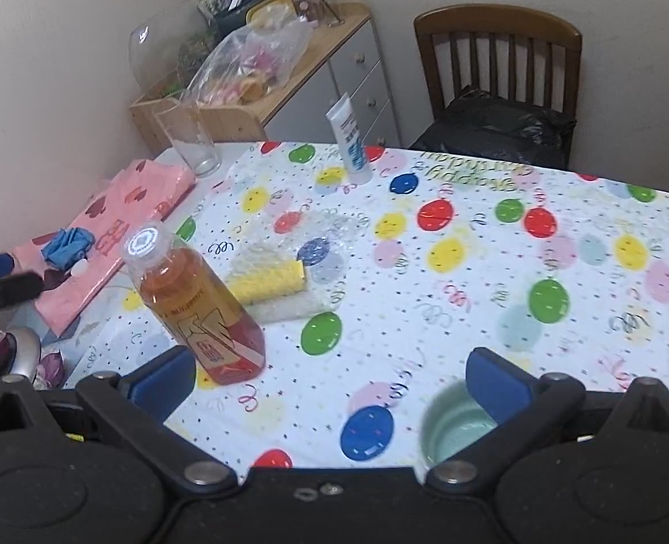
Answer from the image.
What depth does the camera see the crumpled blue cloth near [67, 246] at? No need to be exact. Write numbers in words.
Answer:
Sixty-three centimetres.
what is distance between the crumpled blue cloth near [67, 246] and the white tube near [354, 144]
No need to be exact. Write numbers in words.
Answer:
Fifty-two centimetres.
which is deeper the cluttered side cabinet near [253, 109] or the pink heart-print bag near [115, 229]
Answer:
The cluttered side cabinet.
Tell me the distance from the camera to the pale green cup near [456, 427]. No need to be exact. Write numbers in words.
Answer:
Thirty-one centimetres.
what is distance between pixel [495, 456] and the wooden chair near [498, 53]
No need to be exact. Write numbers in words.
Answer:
One hundred sixteen centimetres.
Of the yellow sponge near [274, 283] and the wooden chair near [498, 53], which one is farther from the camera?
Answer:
The wooden chair.
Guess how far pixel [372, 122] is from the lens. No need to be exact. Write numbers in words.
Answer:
One hundred twelve centimetres.
